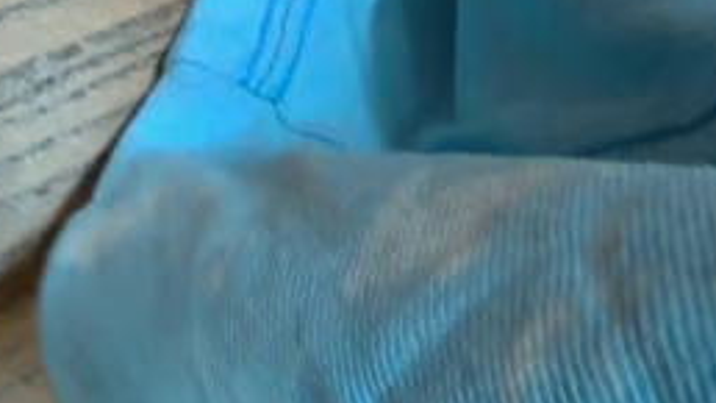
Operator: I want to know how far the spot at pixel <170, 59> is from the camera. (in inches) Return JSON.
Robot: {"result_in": 6.5}
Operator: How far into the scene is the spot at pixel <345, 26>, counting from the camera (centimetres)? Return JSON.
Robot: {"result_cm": 18.3}
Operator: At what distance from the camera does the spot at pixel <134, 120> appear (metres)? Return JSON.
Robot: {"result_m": 0.161}
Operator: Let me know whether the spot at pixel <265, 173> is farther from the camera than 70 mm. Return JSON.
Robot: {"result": true}
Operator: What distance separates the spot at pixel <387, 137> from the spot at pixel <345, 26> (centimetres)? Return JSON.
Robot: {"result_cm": 2.4}
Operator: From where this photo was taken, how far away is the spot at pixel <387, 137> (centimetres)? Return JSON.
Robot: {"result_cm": 18.7}
